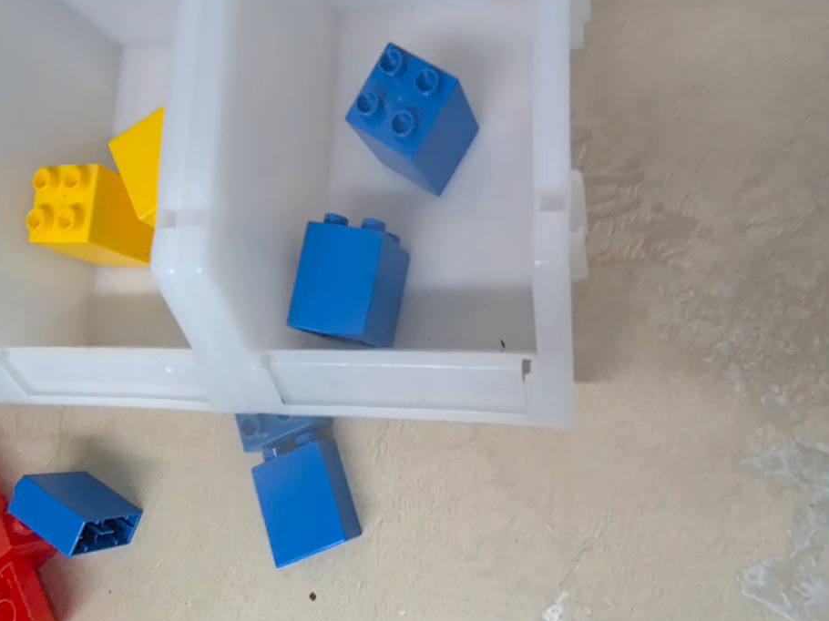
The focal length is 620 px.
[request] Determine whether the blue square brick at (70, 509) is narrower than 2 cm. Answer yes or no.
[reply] no
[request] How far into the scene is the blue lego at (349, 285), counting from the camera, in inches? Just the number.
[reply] 8.9
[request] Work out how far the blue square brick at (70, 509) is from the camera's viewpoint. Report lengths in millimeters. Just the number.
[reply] 251
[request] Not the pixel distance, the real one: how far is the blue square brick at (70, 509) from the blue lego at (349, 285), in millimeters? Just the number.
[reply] 147
